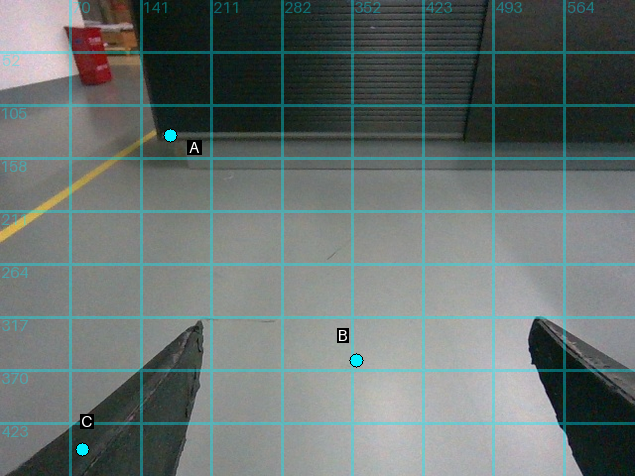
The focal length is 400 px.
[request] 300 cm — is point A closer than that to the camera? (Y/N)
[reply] Y
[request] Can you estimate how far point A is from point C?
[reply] It comes to 185.3 cm.
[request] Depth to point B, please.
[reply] About 86.9 cm from the camera.
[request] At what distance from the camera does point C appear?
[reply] Somewhere near 6.4 cm.
